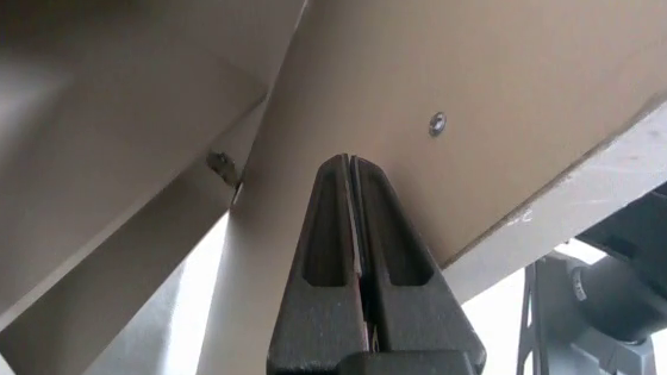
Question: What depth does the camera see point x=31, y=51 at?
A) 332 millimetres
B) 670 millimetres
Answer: A)

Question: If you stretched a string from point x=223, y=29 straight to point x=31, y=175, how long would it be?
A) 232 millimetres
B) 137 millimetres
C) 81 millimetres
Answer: A)

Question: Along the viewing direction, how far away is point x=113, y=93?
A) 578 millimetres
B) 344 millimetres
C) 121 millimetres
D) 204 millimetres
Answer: B)

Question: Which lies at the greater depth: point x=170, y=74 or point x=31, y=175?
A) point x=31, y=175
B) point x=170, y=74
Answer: B)

